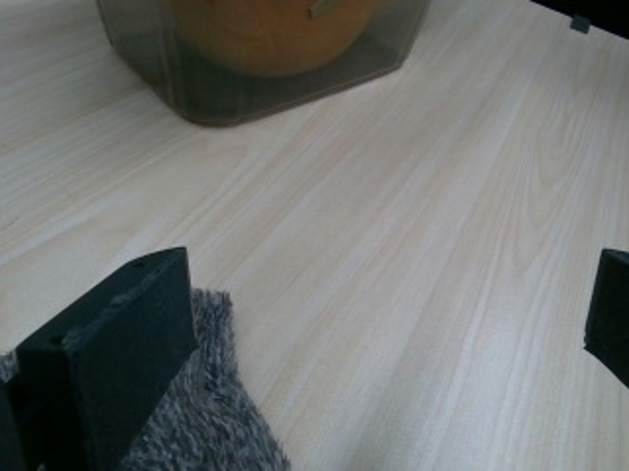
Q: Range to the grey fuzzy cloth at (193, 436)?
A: About 0.139 metres
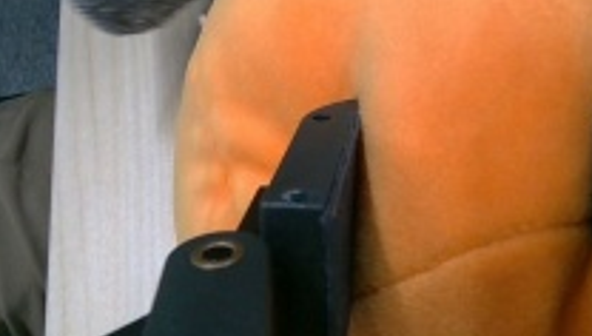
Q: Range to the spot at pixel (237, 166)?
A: About 0.100 metres
